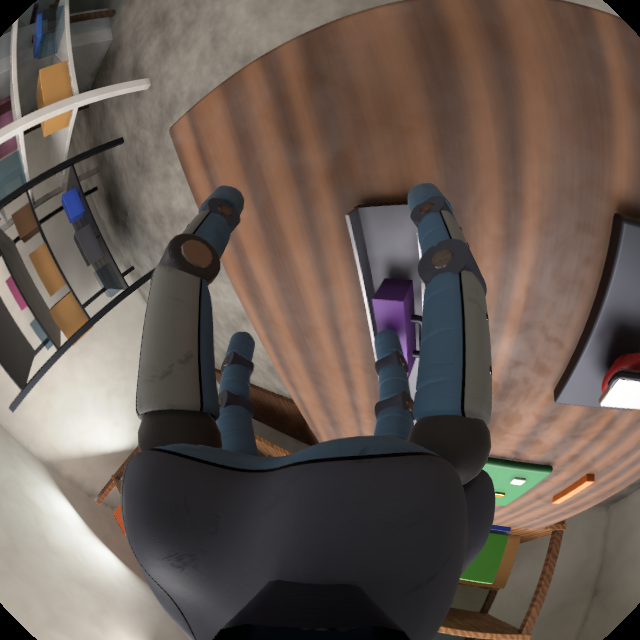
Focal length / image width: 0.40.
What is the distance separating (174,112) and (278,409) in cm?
275.9

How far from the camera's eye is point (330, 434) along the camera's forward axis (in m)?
0.484

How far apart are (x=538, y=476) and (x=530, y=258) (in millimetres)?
338

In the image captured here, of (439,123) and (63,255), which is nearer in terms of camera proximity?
(439,123)

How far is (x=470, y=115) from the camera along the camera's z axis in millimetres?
94

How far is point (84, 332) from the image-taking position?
1298 mm

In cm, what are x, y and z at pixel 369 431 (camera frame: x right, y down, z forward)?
(8.1, 18.3, 39.0)

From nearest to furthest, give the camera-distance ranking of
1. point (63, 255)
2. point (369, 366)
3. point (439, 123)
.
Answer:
point (439, 123)
point (369, 366)
point (63, 255)

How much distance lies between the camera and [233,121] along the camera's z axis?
6.46 inches

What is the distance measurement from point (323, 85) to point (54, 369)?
3998 mm

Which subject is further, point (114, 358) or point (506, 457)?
point (114, 358)

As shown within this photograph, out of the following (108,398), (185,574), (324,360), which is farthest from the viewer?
(108,398)

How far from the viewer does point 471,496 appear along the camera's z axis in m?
0.040

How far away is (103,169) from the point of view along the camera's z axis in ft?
5.366

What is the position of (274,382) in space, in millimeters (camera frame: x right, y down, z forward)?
(-427, 586, 2341)

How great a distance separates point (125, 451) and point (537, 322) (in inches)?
185.40

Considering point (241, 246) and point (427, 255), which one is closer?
point (427, 255)

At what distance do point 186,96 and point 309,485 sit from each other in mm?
1571

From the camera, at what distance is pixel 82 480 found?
7.003ft

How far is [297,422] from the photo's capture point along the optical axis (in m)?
2.639

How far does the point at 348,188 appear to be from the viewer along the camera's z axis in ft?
0.542

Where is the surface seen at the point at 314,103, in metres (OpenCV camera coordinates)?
(-0.004, -0.147, 0.131)

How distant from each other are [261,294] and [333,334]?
97 mm
